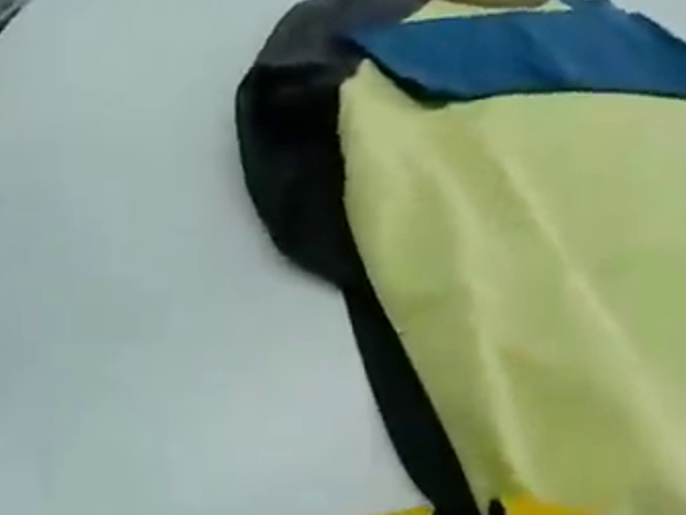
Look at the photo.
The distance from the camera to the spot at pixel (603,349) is 13.2 centimetres.
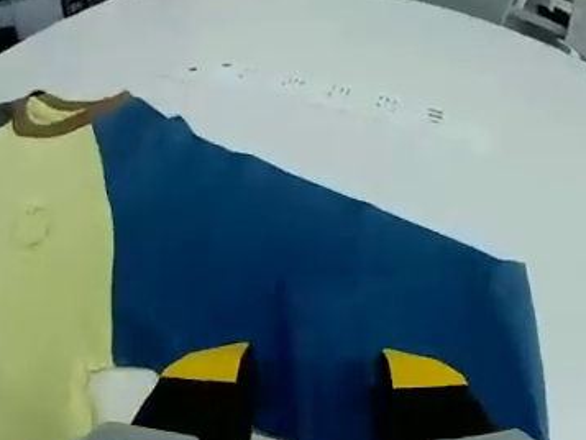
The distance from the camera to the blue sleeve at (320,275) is 15.5 centimetres.
